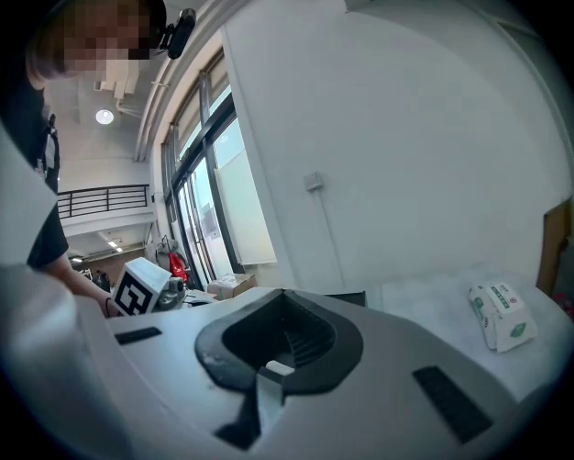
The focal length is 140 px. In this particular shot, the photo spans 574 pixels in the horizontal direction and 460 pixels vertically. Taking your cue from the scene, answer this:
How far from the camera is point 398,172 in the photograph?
477 mm

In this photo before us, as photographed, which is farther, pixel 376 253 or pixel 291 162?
pixel 291 162

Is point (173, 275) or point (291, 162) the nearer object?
point (291, 162)

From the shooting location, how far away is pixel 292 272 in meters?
0.848

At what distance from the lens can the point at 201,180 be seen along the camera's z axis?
74.90 inches

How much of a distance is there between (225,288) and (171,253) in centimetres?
212.5

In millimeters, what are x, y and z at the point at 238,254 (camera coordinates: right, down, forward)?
(-607, 315, 1687)

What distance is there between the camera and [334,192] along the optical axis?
646 mm

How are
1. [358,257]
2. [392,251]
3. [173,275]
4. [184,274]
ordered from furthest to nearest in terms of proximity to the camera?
[184,274]
[173,275]
[358,257]
[392,251]

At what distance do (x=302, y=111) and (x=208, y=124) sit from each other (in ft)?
5.446

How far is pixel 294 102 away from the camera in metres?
0.641

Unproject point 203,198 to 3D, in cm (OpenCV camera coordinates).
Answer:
(-130.2, -47.8, 192.5)

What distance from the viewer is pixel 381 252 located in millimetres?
571

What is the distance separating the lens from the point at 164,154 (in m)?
3.015

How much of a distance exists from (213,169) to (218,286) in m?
1.499

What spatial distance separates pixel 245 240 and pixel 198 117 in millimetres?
2662

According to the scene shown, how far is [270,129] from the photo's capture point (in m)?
0.760

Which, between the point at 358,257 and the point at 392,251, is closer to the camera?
the point at 392,251

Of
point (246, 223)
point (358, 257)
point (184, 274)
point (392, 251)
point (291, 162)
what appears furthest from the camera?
point (184, 274)

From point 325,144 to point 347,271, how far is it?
65.7 centimetres

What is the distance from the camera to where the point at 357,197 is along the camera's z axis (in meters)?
0.594

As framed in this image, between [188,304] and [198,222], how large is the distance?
2.330 m

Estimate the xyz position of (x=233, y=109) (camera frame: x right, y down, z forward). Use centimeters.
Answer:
(-65.6, -146.5, 129.6)
